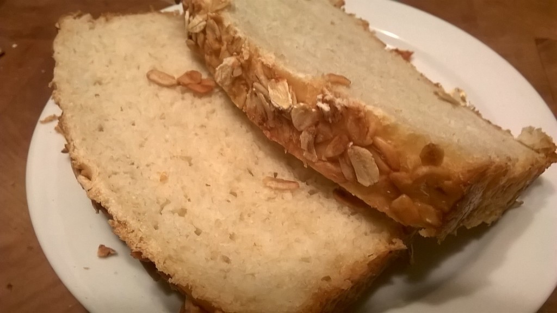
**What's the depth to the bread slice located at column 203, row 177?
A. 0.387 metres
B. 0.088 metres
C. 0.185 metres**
C

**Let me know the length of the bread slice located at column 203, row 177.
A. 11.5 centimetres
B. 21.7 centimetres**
A

